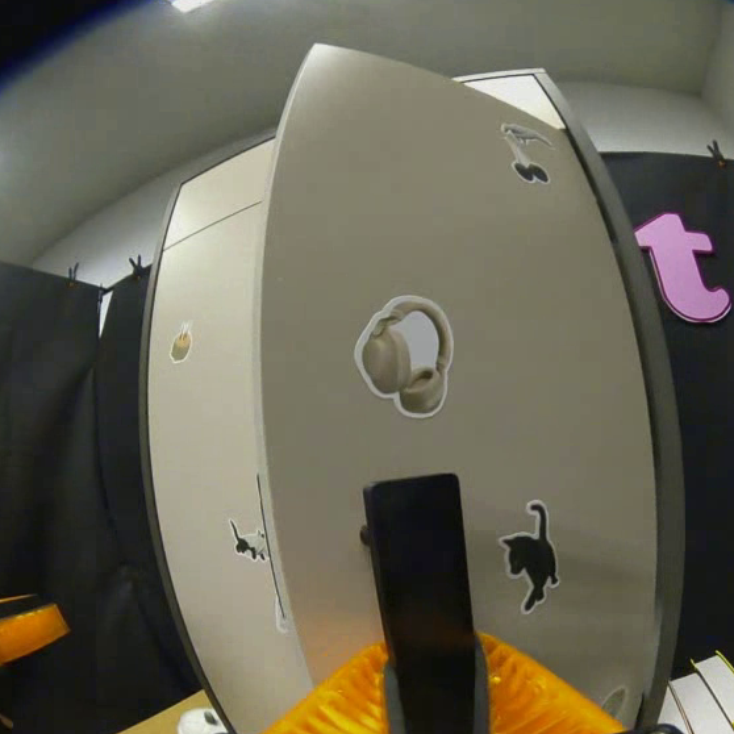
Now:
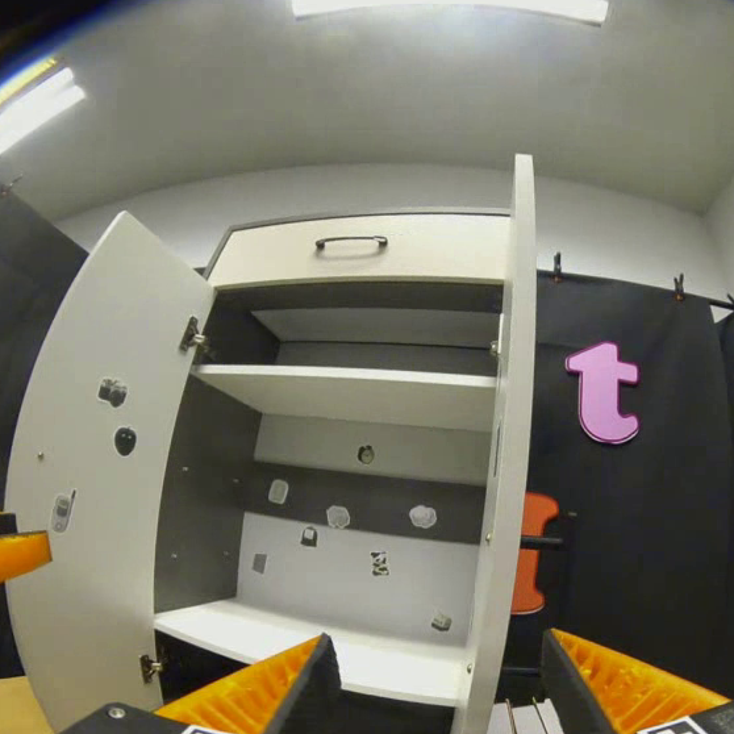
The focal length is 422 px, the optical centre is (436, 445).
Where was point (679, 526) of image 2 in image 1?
out of view
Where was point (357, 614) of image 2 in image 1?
hidden
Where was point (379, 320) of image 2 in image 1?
hidden
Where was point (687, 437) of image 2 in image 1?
out of view
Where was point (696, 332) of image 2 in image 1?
out of view
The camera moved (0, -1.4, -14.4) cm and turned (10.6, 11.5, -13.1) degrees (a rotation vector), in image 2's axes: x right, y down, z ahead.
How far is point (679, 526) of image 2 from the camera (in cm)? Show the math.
Match in image 1: out of view, so can't triangulate
Estimated depth ≈ 87.4 cm
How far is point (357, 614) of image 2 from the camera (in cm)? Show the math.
Match in image 1: hidden, so can't triangulate
Estimated depth ≈ 76.4 cm
